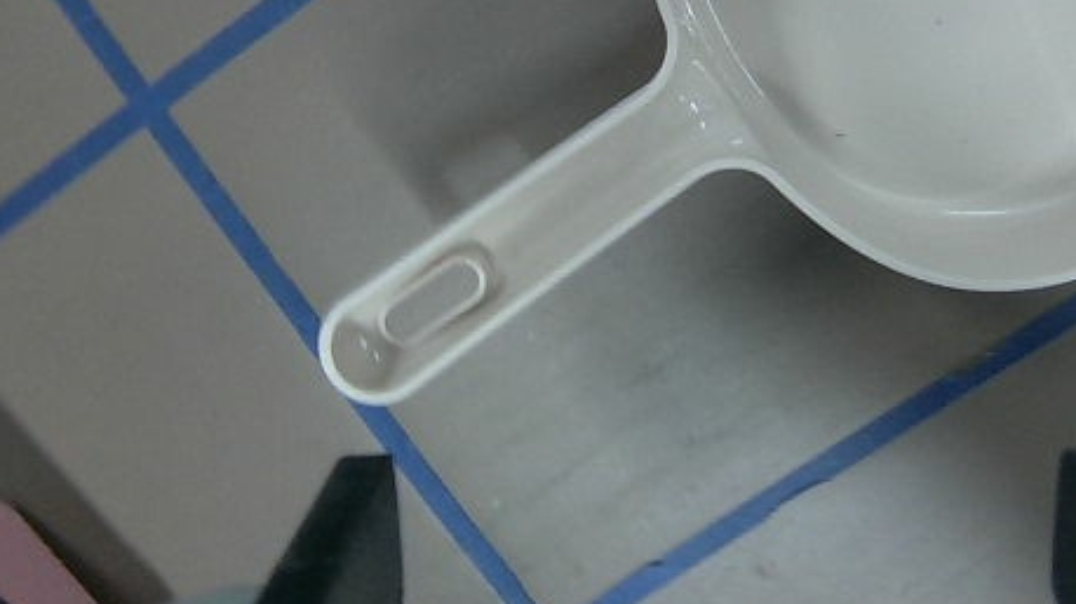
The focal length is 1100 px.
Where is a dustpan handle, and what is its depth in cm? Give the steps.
Position in the image: (419, 316)
Edges: (332, 378), (724, 93)
Apparent span = √((724 − 332)² + (378 − 93)²) = 485 px
Actual span ≈ 14.0 cm
Depth = focal length × actual span / apparent span = 1100 × 14.0 / 485 = 31.8 cm
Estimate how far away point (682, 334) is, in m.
0.387
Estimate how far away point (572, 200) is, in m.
0.314
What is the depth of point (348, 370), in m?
0.294
